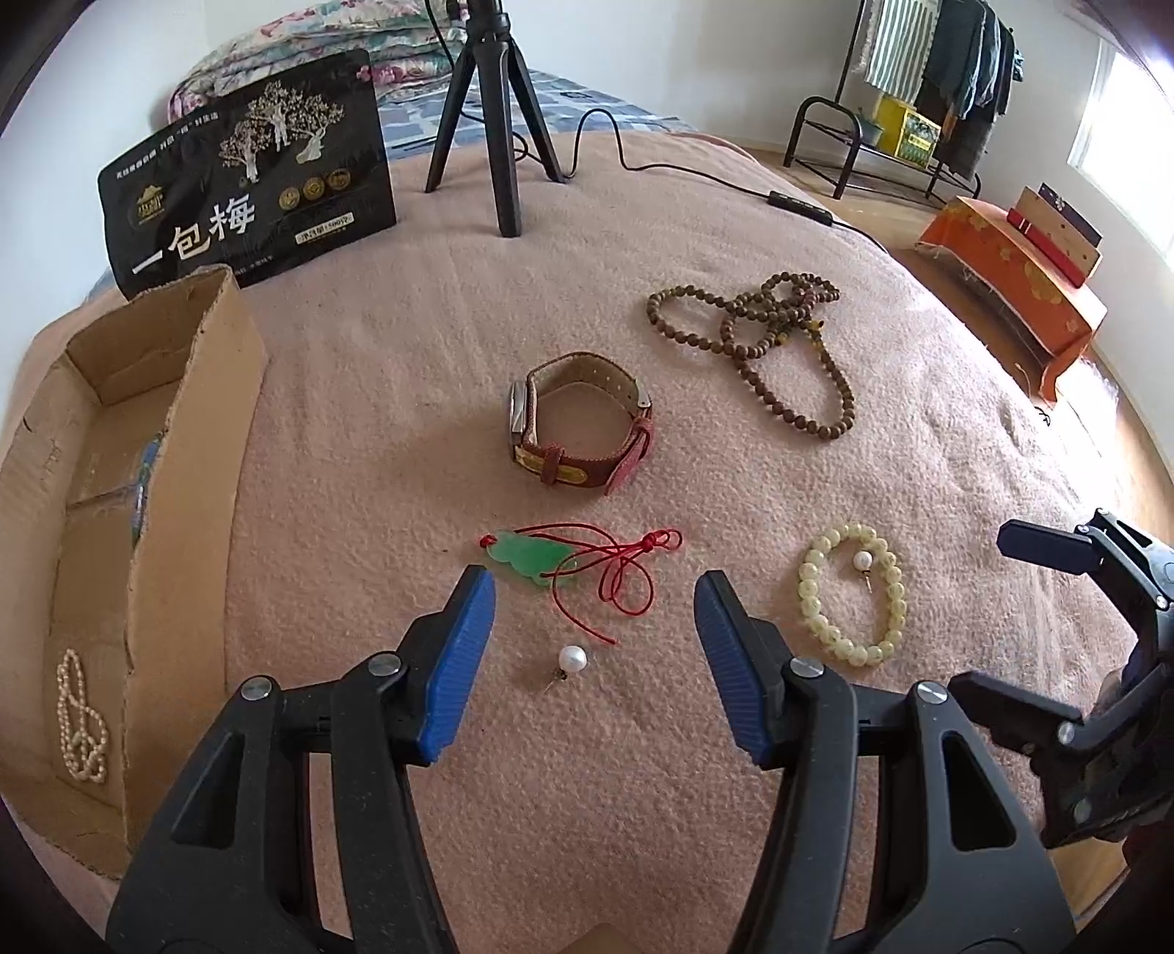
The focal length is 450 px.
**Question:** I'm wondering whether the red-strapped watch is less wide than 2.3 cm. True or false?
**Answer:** false

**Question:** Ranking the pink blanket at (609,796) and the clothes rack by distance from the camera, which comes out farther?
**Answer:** the clothes rack

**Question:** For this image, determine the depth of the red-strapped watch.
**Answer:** 16.0 cm

